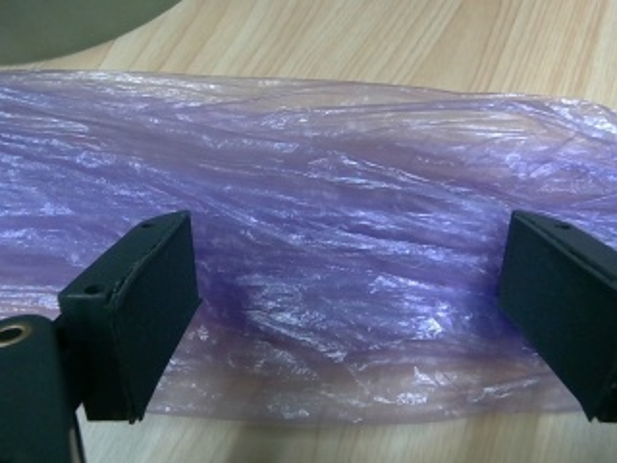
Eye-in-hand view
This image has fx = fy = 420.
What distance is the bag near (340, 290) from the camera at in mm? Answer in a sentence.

The bag near (340, 290) sits about 95 millimetres away.

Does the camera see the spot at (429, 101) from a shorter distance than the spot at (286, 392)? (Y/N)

N

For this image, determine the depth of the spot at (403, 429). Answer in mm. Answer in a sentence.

The spot at (403, 429) sits about 85 millimetres away.

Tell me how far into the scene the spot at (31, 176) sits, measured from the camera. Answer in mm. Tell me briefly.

About 115 millimetres from the camera.

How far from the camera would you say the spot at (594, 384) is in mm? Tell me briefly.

Estimated at 69 millimetres.

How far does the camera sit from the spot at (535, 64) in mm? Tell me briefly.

Close to 136 millimetres.

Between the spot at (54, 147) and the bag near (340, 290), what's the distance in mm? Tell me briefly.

roughly 92 millimetres

